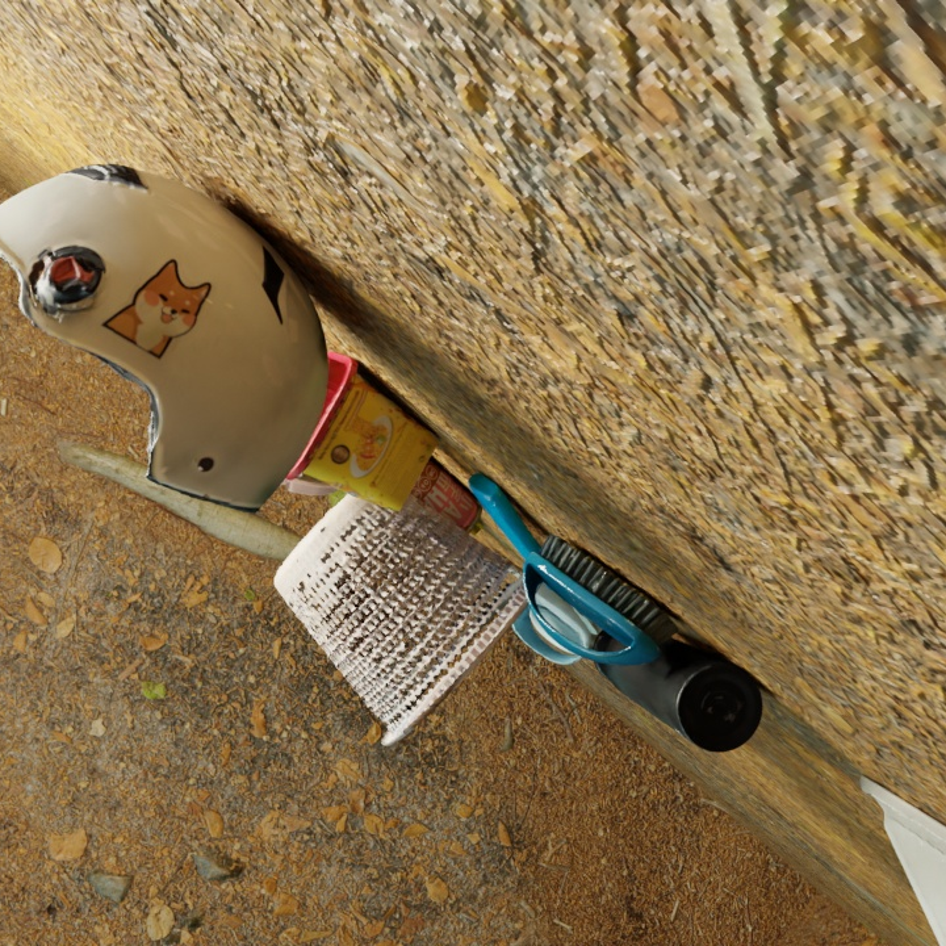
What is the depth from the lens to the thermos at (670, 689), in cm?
102.7
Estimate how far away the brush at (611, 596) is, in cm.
96.9
